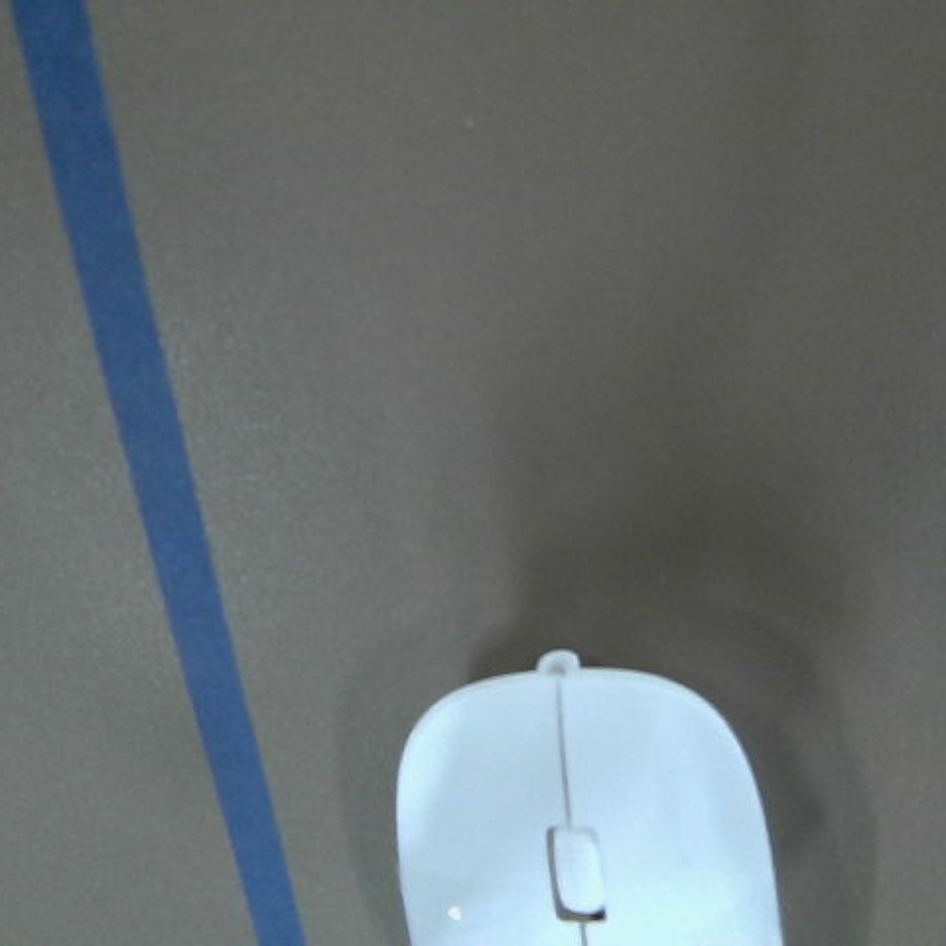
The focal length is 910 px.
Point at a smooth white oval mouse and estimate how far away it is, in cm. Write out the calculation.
Position in the image: (576, 803)
Edge pixels: (397, 798), (757, 798)
Span in the image = 757 - 397 = 360 px
Real span ≈ 5.4 cm
Depth = focal length * real span / span in the image = 910 * 5.4 / 360 = 13.7 cm
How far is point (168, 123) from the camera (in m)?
0.12
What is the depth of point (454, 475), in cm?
13.8
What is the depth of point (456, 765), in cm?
13.6
